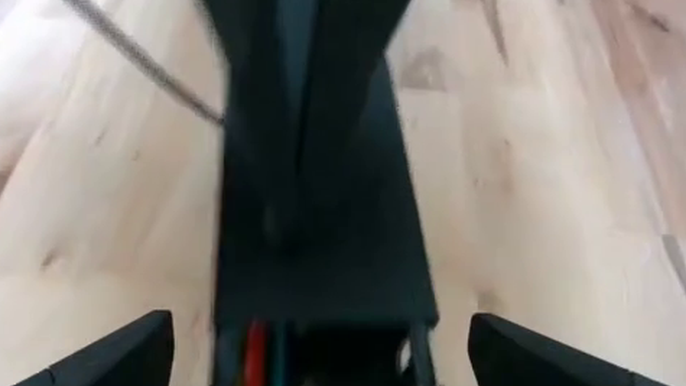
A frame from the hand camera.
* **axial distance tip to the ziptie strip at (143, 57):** 0.153 m
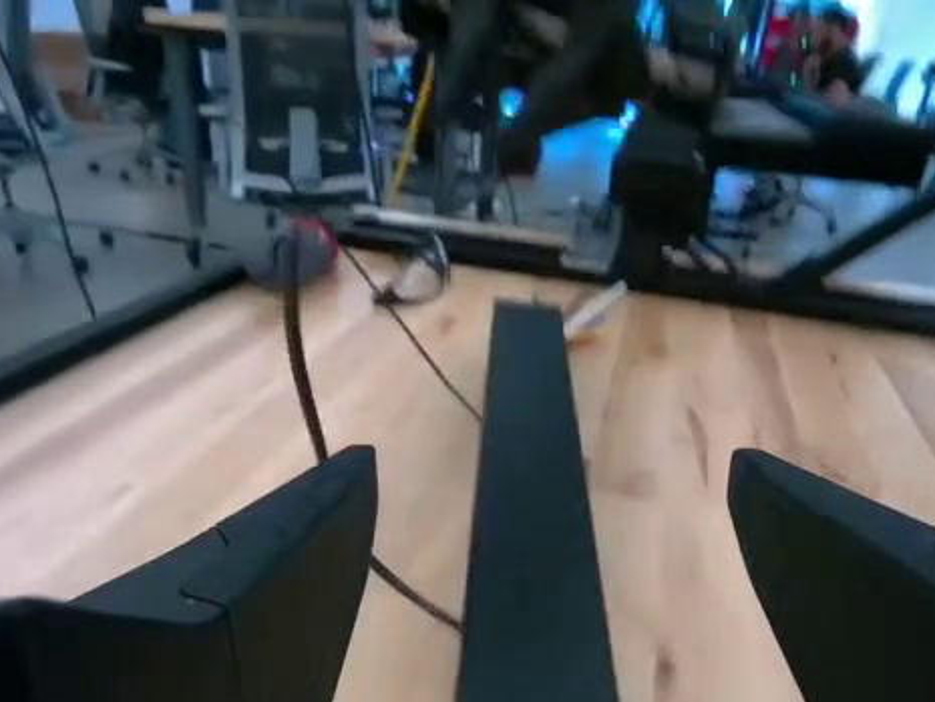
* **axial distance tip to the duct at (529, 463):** 0.151 m
